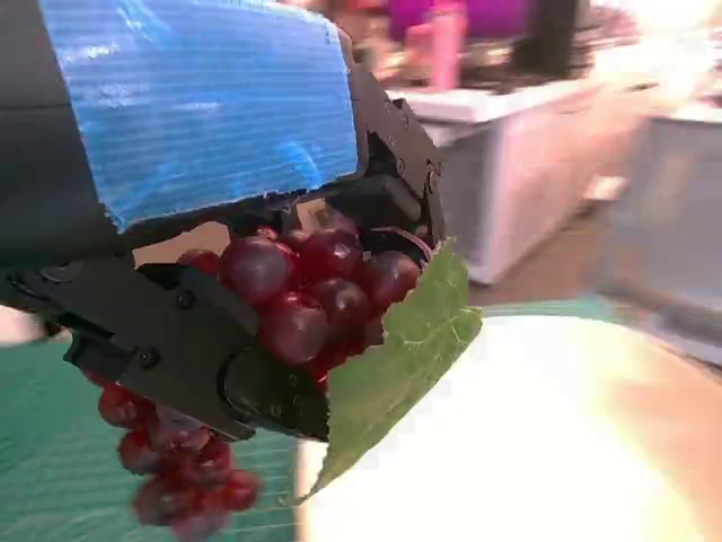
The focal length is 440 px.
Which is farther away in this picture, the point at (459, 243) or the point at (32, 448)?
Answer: the point at (459, 243)
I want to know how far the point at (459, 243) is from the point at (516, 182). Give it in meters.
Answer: 0.41 m
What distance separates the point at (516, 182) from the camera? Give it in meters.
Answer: 2.01 m
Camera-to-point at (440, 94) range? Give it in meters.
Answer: 1.62 m
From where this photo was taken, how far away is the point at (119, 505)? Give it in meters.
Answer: 0.25 m
